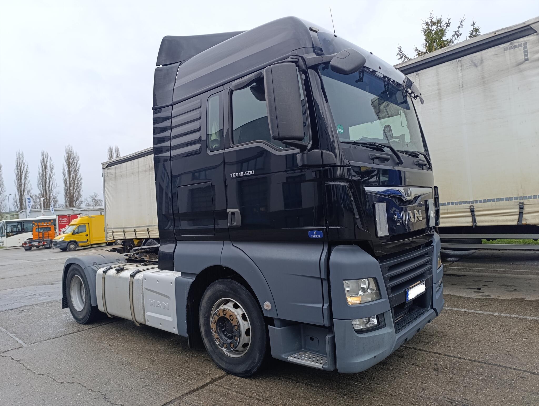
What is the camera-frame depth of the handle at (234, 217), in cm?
346.9
